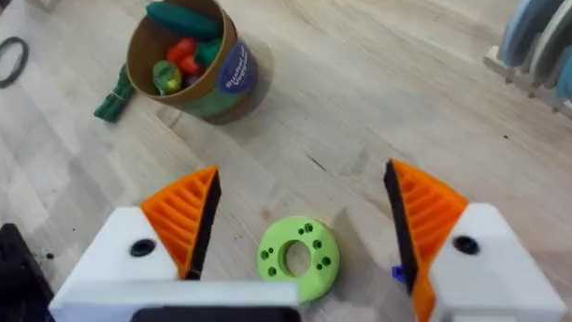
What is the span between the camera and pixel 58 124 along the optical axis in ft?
1.929

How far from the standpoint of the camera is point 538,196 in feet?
1.021

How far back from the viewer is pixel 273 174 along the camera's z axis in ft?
1.369

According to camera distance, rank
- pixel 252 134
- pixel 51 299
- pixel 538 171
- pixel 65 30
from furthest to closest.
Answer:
pixel 65 30
pixel 51 299
pixel 252 134
pixel 538 171

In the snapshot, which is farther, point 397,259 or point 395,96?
point 395,96

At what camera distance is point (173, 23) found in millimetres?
411

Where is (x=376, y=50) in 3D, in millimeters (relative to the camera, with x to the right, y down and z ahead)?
(109, -134, 407)

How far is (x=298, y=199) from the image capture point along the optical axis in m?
0.398

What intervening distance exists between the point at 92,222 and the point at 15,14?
53.2 centimetres

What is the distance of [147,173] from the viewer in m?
0.492

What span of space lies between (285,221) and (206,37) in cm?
24.5

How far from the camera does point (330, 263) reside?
35.7cm

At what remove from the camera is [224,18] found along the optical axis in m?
0.367

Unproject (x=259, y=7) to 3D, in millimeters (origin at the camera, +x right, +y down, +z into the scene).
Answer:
(-38, -220, 490)

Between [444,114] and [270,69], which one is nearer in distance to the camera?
[444,114]

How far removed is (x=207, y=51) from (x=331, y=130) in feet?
0.573

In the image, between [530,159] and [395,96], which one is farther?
[395,96]

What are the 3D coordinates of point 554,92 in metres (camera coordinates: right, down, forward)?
(0.251, -0.064, 0.311)

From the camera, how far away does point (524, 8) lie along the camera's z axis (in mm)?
261

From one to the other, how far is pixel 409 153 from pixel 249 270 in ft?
0.736

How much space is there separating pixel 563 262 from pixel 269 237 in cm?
27.3

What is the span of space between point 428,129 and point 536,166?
0.103 m

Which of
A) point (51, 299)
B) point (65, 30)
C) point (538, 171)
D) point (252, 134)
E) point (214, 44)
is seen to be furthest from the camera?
point (65, 30)
